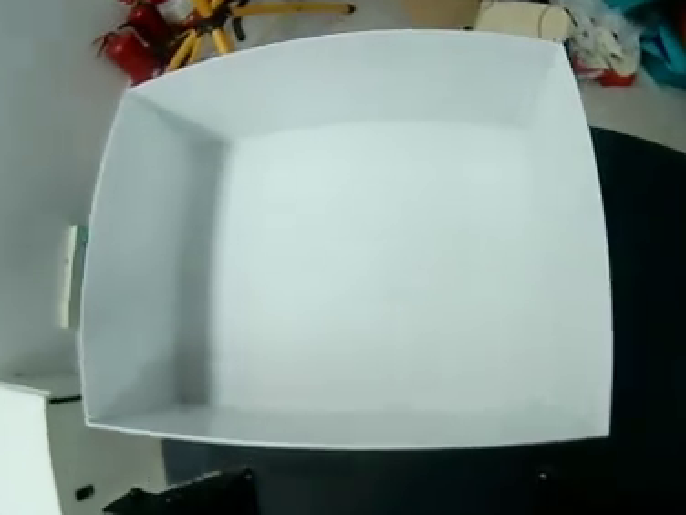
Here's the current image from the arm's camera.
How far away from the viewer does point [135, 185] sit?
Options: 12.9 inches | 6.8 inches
12.9 inches

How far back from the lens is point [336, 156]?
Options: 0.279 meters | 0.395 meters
0.395 meters

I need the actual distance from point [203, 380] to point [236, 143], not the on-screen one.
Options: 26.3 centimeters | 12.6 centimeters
26.3 centimeters

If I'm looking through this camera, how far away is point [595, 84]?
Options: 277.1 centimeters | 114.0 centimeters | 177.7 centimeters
114.0 centimeters

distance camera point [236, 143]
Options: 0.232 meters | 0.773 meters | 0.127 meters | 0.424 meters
0.424 meters

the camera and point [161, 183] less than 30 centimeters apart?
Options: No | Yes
No

